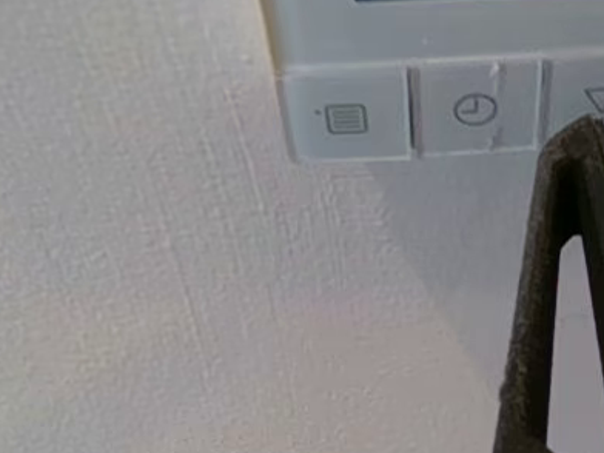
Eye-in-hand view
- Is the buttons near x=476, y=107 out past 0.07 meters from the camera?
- Yes.
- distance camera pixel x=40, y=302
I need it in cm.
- About 17.3 centimeters from the camera.
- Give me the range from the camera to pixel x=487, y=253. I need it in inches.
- 6.4 inches.
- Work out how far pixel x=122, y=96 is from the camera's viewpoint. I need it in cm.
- Roughly 14.1 centimeters from the viewpoint.
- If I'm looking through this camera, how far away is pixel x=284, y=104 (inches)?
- The depth is 4.5 inches.
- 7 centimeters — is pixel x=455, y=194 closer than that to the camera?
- No.
